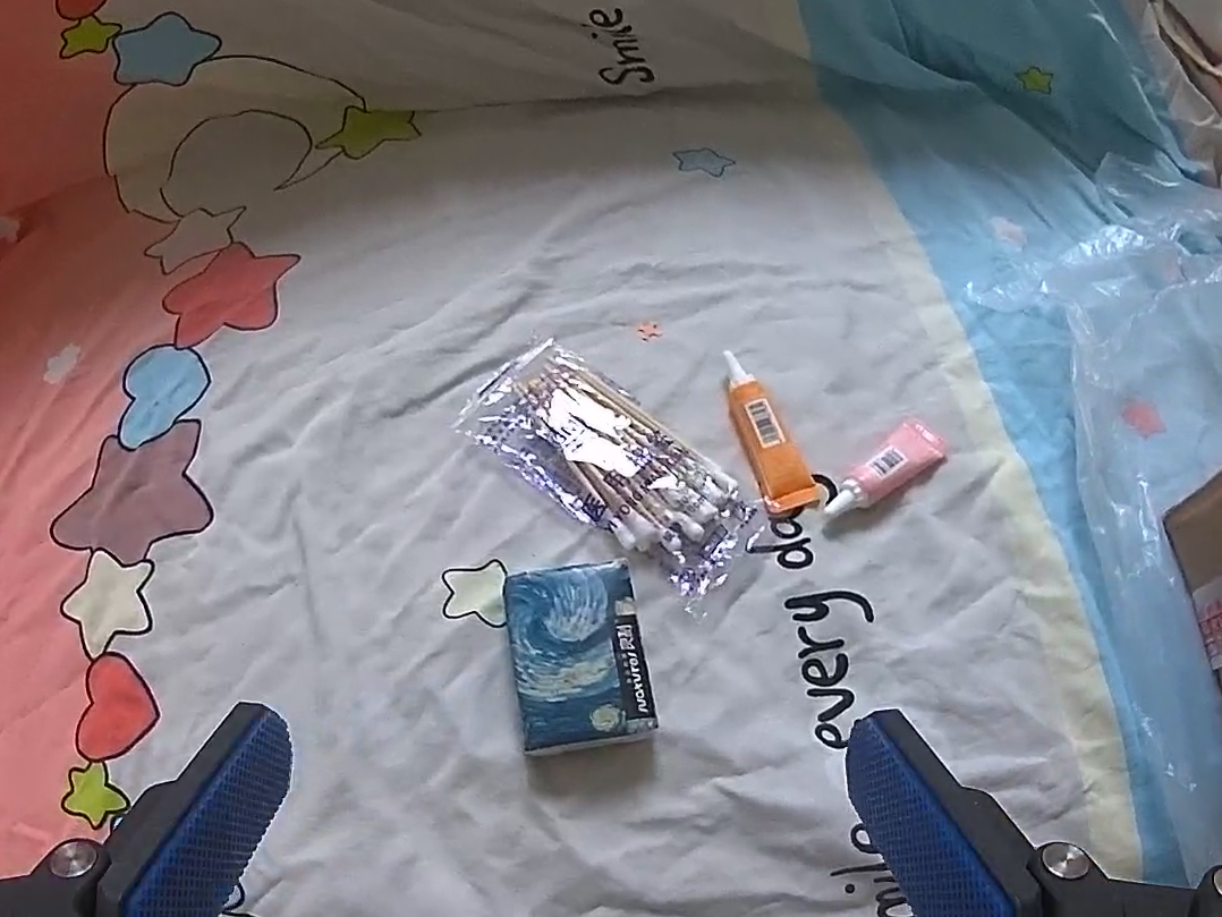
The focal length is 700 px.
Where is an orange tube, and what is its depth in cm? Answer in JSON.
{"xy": [768, 444], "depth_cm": 28.1}
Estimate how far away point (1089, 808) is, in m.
0.216
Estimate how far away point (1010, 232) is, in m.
0.350
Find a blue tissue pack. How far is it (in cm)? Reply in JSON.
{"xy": [584, 656], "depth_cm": 23.3}
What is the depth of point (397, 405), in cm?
30.2
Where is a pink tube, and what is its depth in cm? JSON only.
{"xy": [892, 467], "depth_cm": 27.6}
